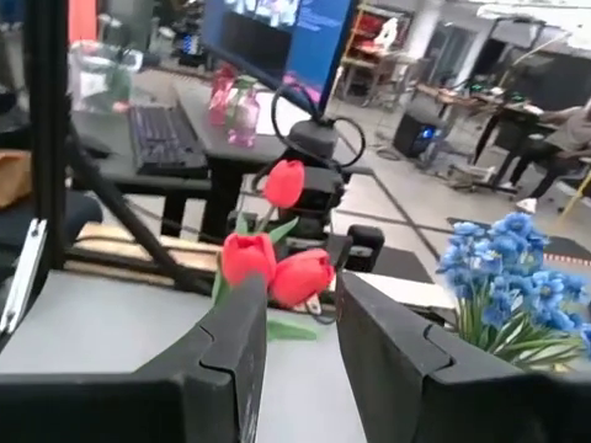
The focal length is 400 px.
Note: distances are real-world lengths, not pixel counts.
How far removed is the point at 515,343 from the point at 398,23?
5.229m

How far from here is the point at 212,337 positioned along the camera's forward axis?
0.218 feet

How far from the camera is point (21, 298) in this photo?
19.69 inches

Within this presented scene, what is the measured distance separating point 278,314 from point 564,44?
530.7 cm

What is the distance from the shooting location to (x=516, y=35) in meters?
4.637

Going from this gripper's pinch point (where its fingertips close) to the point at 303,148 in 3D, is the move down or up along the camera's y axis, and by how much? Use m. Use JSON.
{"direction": "up", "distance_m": 0.108}

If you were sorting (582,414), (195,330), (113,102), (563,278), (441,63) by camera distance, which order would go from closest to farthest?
(582,414), (195,330), (563,278), (113,102), (441,63)

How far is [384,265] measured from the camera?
266.0cm

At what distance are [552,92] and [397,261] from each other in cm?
298.6

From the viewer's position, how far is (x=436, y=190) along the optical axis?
4.207m

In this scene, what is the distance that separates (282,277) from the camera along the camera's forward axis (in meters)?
0.273

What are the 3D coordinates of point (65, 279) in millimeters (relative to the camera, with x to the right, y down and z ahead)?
(-352, 90, 578)

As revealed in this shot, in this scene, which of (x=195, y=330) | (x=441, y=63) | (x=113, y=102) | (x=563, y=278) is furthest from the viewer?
(x=441, y=63)

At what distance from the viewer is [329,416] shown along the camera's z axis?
1.740ft

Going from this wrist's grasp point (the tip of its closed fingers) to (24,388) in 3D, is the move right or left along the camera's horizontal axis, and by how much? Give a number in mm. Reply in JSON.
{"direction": "left", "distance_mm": 24}

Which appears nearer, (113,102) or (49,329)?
(49,329)

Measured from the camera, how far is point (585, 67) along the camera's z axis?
14.093 feet

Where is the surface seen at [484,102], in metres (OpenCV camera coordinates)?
(2.017, -1.278, 4.431)

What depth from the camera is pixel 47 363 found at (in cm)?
46.0

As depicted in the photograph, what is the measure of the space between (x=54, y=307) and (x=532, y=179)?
195.51 inches

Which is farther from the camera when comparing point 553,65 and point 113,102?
point 553,65

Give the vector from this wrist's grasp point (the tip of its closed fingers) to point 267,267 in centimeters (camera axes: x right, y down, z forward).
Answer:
(-2.0, 1.1, 14.7)

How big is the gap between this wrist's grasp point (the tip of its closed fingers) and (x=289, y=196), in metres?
0.277

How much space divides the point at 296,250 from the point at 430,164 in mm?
4604

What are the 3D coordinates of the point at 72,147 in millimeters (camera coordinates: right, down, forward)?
(-291, -97, 492)

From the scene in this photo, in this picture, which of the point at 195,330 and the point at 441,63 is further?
the point at 441,63

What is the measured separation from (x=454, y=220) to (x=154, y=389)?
3863mm
